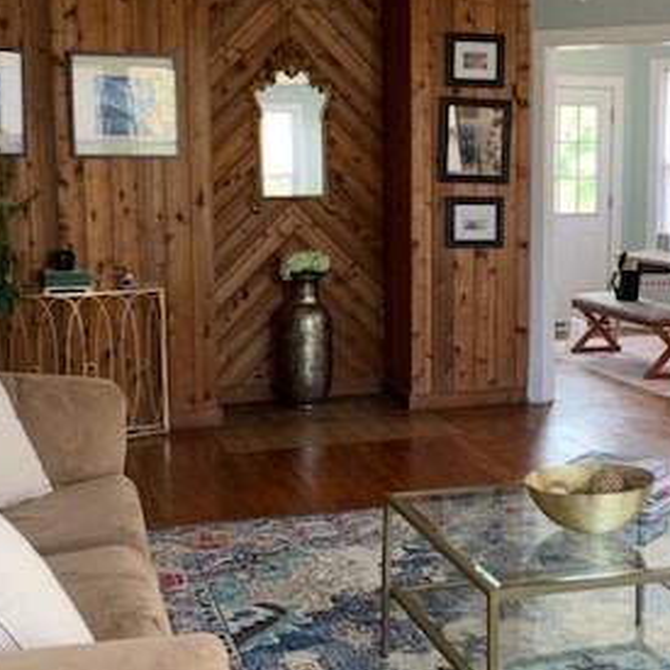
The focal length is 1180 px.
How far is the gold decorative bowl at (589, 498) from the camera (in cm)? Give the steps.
Edges: (523, 484), (653, 488)
Real size ≈ 31.4 cm
Apparent size = √((653 - 523)² + (488 - 484)²) = 130 px
Depth = focal length × real size / apparent size = 1180 × 31.4 / 130 = 285.0 cm
